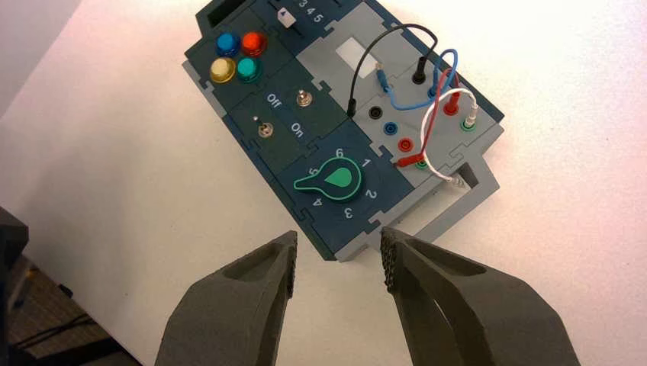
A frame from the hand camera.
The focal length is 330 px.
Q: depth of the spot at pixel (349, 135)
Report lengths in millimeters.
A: 330 mm
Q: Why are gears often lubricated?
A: Lubrication reduces friction and wear between the teeth.
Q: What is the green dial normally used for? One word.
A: Selecting
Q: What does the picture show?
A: A dark gripper is above a pale table holding a board with coloured buttons, toggle switches, a green dial and plugged-in cables.
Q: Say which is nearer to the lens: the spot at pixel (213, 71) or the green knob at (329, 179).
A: The green knob at (329, 179)
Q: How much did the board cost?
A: I can't tell its price from the photo.
